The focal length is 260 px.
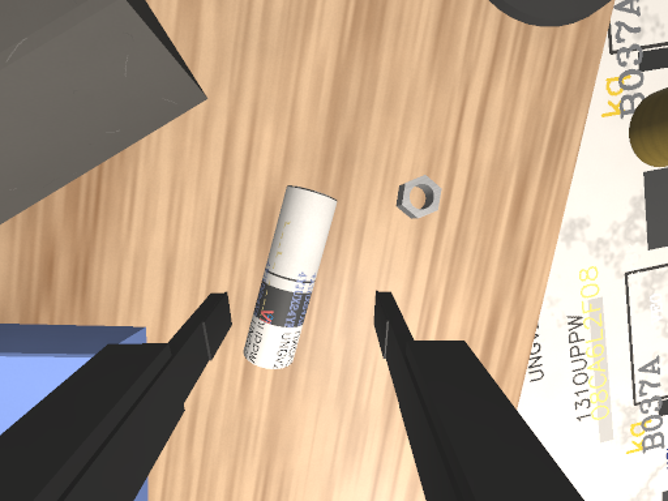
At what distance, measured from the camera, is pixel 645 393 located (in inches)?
5.61

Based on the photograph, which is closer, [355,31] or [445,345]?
[445,345]

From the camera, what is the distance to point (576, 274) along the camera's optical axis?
0.133m

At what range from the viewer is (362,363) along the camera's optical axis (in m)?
0.126

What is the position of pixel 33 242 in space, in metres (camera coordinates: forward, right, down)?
(0.109, -0.125, -0.004)

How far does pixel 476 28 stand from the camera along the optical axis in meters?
0.115

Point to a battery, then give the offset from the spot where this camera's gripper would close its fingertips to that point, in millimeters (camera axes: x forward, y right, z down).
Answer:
(288, 277), offset (-5, -4, -13)

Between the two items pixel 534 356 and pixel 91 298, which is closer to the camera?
pixel 91 298

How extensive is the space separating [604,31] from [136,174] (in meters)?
0.216

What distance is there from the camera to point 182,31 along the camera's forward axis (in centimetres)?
10.6

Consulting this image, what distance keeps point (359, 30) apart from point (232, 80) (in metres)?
0.057

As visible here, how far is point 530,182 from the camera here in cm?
12.4

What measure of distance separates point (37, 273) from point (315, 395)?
131 mm

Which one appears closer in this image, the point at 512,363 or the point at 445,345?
the point at 445,345

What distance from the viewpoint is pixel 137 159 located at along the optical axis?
0.360 ft

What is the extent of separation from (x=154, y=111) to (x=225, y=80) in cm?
3.1

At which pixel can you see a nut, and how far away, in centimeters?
(429, 197), 11.6 centimeters

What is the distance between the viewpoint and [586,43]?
0.392 feet

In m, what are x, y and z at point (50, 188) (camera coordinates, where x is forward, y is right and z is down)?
(0.105, -0.113, -0.025)
